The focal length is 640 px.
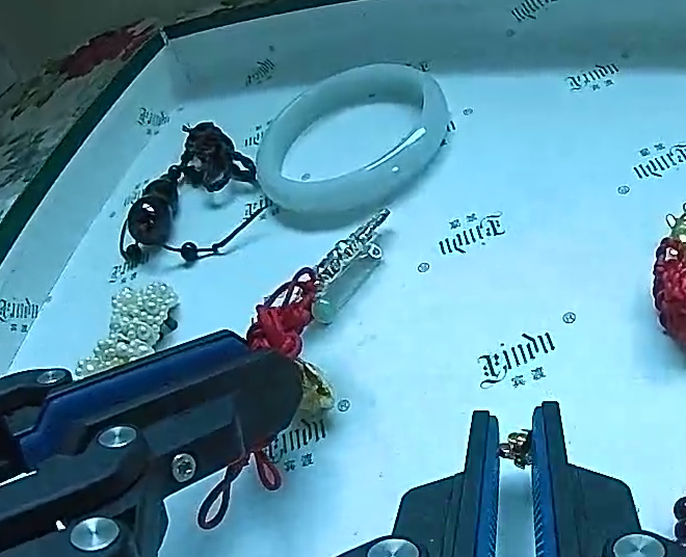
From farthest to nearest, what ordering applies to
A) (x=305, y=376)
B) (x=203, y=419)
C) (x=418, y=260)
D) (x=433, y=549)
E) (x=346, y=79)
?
(x=346, y=79) > (x=418, y=260) > (x=305, y=376) > (x=203, y=419) > (x=433, y=549)

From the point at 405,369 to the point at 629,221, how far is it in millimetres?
71

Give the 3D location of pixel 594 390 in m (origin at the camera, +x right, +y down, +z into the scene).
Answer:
(0.055, 0.026, 0.133)

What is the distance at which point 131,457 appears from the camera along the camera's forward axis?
100mm

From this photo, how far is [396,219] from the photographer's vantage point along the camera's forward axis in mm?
190

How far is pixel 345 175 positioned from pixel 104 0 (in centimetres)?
41.2

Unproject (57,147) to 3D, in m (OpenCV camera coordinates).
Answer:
(-0.125, -0.054, 0.251)

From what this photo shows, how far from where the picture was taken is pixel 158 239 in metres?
0.23

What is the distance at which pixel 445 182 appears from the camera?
19.2cm

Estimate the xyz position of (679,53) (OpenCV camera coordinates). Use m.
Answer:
(0.110, -0.078, 0.184)

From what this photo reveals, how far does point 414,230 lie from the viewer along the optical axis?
0.18 metres

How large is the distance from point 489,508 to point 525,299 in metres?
0.07

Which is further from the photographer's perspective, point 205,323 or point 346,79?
point 346,79

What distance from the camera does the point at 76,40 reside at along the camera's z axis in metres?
0.53

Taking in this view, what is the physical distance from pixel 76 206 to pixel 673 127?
233 mm

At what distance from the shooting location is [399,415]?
151 millimetres

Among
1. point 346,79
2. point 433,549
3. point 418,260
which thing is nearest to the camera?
point 433,549

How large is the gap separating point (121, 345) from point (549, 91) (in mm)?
161

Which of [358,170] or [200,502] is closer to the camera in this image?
[200,502]

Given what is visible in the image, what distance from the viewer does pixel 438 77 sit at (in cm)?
22.8

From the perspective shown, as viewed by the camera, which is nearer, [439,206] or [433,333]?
[433,333]

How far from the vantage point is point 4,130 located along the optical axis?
46.5 cm

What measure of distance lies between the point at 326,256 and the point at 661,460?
106mm
